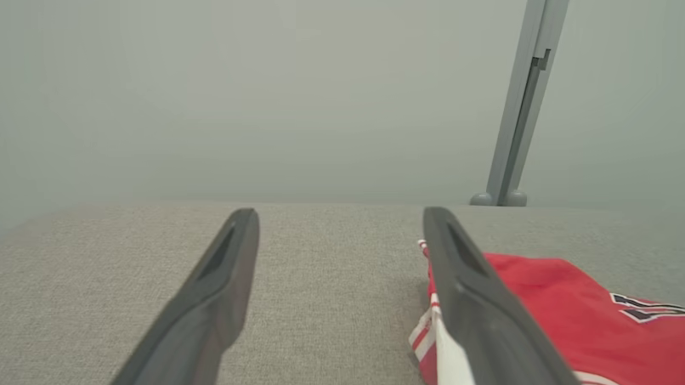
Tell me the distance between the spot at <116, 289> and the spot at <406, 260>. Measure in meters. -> 0.24 m
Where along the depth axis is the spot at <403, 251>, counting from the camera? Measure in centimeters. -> 38 cm
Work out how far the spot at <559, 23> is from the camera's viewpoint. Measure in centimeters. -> 66 cm
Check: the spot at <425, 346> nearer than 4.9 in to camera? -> No
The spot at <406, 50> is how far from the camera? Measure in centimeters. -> 67 cm
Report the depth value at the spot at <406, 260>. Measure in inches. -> 15 in
